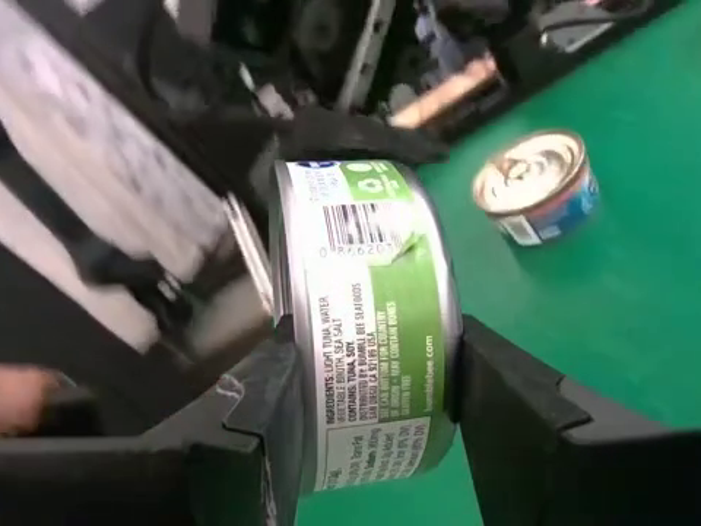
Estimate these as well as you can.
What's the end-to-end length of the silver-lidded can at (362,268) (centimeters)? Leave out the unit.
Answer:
7.1
